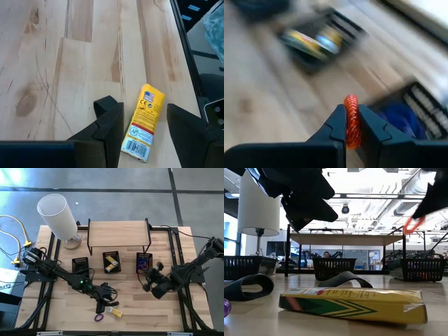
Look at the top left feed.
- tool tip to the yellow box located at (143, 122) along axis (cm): 6.6
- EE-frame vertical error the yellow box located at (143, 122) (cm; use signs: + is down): 5.3
